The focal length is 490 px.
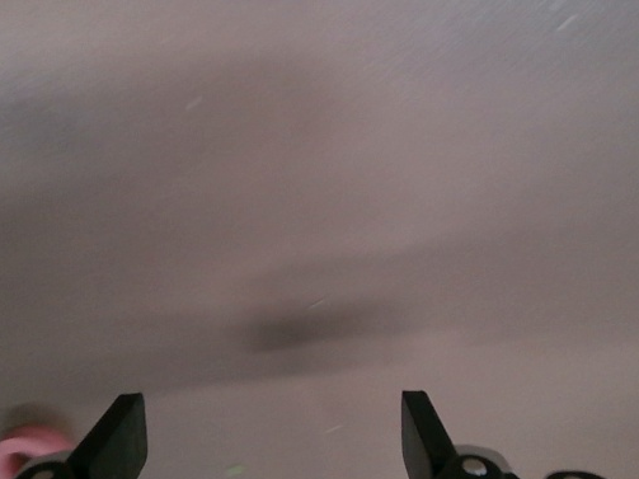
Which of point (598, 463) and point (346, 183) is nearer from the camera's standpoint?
point (346, 183)

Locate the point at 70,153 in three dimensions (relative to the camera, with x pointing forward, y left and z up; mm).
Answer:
(172, 89, 31)

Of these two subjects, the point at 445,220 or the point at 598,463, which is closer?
the point at 445,220

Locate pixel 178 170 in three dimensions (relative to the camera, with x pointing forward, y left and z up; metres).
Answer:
(0.176, 0.051, 0.025)

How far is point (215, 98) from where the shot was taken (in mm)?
168

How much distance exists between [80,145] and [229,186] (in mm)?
55

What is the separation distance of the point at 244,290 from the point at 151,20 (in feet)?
0.33

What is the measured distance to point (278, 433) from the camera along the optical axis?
0.712 feet

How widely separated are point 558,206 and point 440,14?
84 millimetres

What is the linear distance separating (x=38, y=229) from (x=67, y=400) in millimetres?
77

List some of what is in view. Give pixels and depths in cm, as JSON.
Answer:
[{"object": "red letter", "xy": [23, 454], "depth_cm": 21.4}]

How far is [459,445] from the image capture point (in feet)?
0.73

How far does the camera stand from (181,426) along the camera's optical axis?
0.21 meters

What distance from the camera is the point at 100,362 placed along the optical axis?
0.660 feet

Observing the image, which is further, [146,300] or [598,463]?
[598,463]

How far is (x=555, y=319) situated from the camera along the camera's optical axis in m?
0.20

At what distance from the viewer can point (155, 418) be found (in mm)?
212

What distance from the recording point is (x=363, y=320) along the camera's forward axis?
0.656 ft
